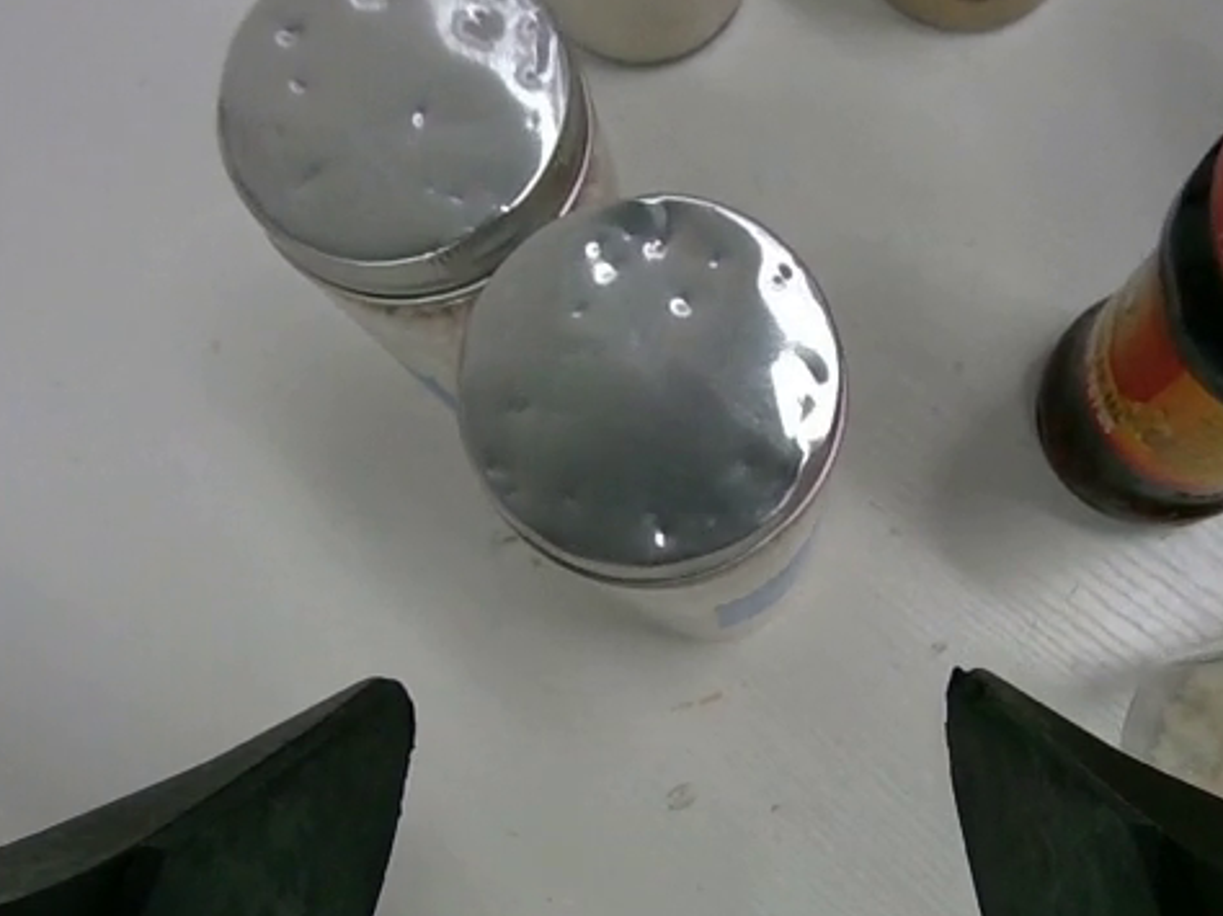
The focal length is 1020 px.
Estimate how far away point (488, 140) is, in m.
0.154
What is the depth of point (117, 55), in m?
0.324
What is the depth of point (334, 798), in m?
0.119
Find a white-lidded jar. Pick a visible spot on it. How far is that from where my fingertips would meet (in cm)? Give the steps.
Where the fingertips would meet: at (676, 697), depth ≈ 14.9 cm
White-lidded jar: at (651, 362), depth ≈ 14.6 cm
Forward = object depth − fingertip depth = 14.6 − 14.9 = -0.3 cm
Right of the fingertips ≈ -0.3 cm
Down from the fingertips ≈ -4.8 cm
Distance = √(forward² + right² + down²) = √((-0.3)² + (-0.3)² + (-4.8)²) = 4.8 cm
